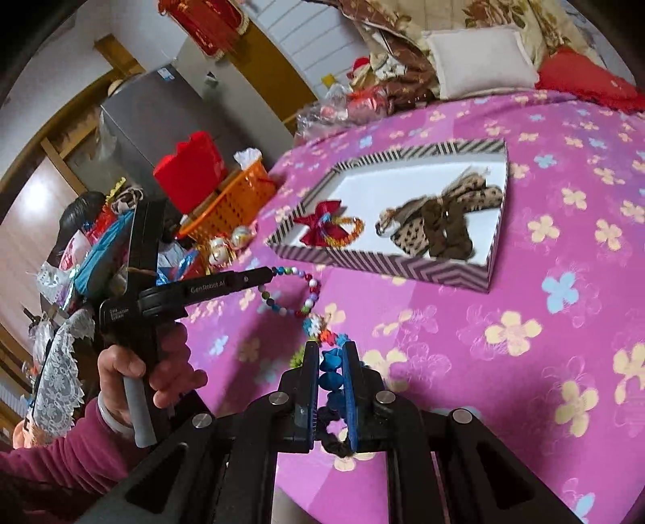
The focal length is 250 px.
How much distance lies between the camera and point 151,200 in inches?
6.39

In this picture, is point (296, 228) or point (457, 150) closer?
point (457, 150)

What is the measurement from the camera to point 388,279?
25.3 centimetres

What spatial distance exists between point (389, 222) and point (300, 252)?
0.409 ft

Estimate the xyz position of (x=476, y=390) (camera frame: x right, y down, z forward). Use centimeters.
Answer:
(10.6, 7.2, 13.9)

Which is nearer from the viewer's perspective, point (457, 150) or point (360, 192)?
point (457, 150)

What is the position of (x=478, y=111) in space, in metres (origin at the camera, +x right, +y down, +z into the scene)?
(0.338, -0.386, 0.364)

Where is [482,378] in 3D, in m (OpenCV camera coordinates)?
(0.112, 0.065, 0.142)

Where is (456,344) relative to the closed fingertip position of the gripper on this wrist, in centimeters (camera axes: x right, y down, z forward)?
(10.2, 0.8, 4.1)

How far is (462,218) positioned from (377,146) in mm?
398

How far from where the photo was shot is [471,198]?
0.221m

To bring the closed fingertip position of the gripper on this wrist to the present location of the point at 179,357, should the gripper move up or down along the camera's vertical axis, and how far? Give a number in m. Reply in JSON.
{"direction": "down", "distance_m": 0.029}

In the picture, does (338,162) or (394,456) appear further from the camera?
(338,162)

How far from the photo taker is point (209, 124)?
1.166 m

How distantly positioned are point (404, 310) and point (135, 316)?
8.89 inches

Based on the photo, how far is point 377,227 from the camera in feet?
1.011

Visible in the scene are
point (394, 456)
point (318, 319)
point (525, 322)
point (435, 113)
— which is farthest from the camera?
point (435, 113)

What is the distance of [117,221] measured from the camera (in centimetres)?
87.2

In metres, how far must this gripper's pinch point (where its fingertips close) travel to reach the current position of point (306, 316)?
0.161

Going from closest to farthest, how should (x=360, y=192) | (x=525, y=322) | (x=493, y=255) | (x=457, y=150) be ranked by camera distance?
(x=525, y=322), (x=493, y=255), (x=457, y=150), (x=360, y=192)

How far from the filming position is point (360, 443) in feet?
0.205

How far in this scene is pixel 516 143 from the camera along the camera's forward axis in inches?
10.15

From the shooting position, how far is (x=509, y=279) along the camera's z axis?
171 millimetres

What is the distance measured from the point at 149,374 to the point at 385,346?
0.209 metres

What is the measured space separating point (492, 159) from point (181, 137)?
1490 millimetres

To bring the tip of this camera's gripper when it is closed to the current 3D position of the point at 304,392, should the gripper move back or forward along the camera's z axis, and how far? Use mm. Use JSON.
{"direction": "back", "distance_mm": 47}

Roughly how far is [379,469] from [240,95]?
188.8 centimetres
